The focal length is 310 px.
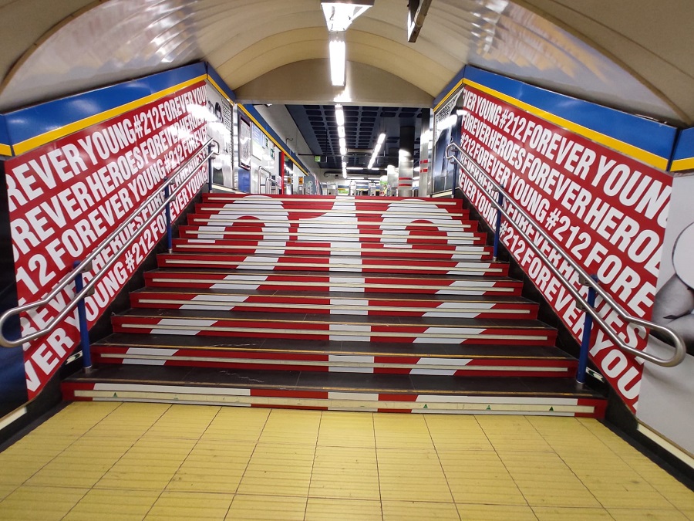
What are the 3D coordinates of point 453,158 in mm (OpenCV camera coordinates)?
(1835, -1762, 5340)

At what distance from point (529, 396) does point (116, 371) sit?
3.36m

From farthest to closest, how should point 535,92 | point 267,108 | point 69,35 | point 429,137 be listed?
point 267,108 → point 429,137 → point 535,92 → point 69,35

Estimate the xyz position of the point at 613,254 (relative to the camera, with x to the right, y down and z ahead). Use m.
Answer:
(2.12, -0.05, 2.45)

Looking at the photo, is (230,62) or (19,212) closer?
(19,212)

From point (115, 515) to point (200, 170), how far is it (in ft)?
15.6

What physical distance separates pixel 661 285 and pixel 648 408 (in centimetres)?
85

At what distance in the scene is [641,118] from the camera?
7.32 feet

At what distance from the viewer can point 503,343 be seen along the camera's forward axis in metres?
2.91

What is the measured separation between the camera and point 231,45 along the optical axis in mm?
5066

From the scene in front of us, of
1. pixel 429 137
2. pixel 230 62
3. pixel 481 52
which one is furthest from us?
pixel 429 137

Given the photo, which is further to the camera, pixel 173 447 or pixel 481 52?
pixel 481 52

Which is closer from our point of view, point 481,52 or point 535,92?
point 535,92

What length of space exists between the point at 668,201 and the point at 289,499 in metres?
3.00

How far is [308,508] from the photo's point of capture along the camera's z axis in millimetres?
1592

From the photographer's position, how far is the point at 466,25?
3775mm

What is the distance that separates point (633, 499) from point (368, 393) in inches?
63.5

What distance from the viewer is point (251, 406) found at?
2.43 meters

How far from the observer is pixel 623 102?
2.37 metres

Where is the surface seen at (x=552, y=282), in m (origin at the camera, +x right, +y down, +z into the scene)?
(2.04, 0.22, 3.06)

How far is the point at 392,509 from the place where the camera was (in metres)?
1.60

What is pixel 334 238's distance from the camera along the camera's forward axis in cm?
434

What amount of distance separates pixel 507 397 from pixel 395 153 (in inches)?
712
